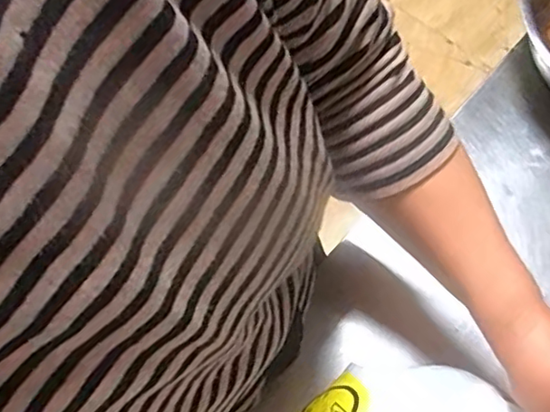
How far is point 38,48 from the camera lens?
183 millimetres

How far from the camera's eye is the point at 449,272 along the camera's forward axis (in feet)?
1.255

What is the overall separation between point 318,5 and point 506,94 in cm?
38.8

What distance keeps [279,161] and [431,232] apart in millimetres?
155

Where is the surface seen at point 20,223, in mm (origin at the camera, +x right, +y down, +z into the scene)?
(-75, 6, 191)

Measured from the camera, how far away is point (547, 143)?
23.54 inches

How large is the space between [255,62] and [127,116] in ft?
0.207

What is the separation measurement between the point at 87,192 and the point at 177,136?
0.037 metres

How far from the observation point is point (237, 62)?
0.238 meters

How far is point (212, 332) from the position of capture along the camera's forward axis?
10.37 inches

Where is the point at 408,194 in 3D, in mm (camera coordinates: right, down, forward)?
(85, -7, 377)

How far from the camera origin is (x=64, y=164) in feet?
0.634

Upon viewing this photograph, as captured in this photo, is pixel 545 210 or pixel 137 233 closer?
pixel 137 233

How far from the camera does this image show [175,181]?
22.5 centimetres

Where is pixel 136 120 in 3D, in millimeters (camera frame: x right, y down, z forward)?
(-44, -27, 208)

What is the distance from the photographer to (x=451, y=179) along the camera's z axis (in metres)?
0.376

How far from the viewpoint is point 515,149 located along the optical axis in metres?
0.588

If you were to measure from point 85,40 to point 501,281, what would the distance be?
283mm

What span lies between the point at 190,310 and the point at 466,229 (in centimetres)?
20.2
